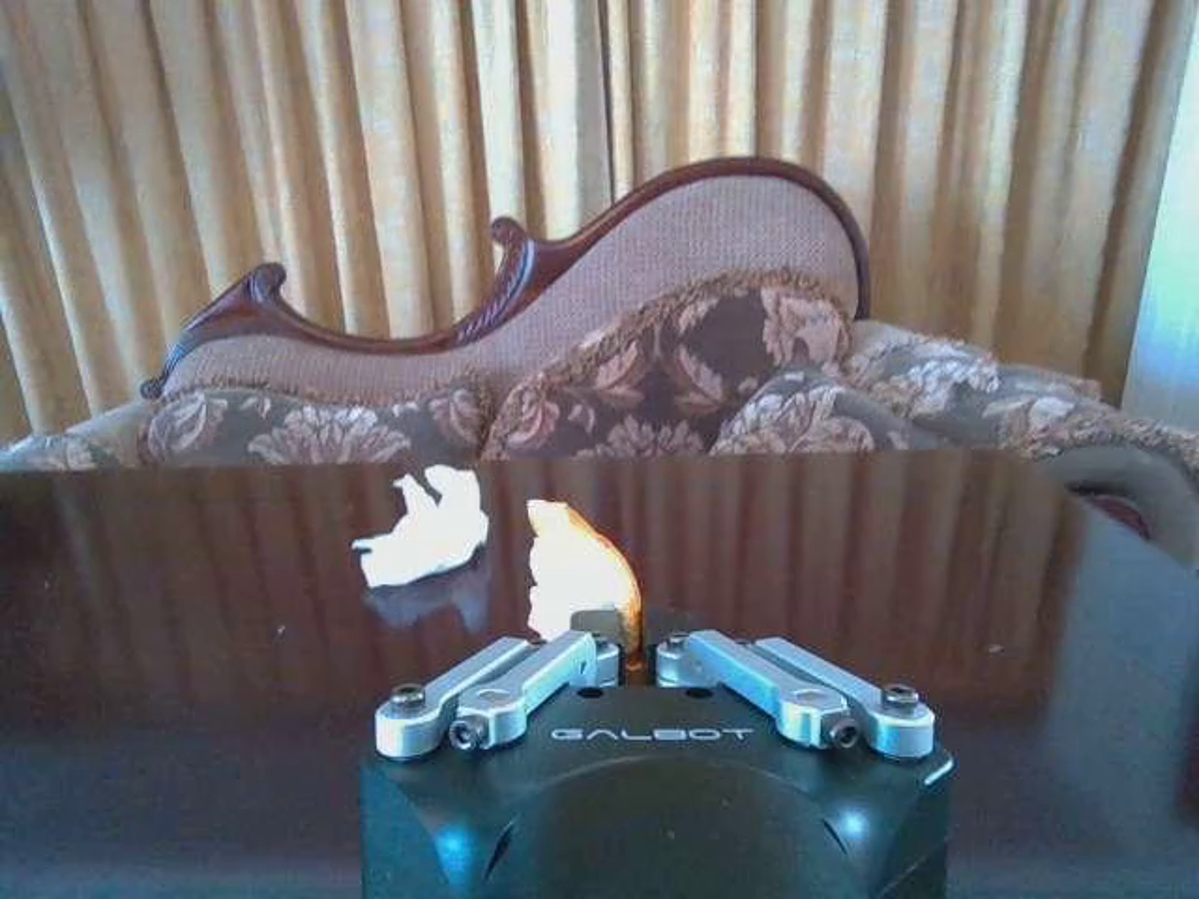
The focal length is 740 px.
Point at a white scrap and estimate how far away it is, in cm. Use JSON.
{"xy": [426, 530], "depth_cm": 39.0}
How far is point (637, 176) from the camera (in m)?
2.098
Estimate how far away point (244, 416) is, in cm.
149.0
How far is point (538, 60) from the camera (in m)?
1.973
